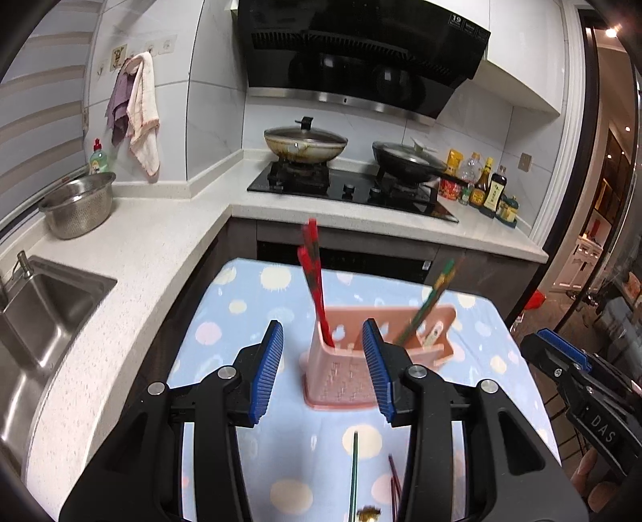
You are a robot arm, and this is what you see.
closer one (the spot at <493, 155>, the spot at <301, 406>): The spot at <301, 406>
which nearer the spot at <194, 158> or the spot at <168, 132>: The spot at <168, 132>
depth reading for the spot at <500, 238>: 0.794 m
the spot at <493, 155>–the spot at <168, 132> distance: 1.555 m
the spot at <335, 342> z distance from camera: 0.292 m
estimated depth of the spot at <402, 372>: 0.078 m
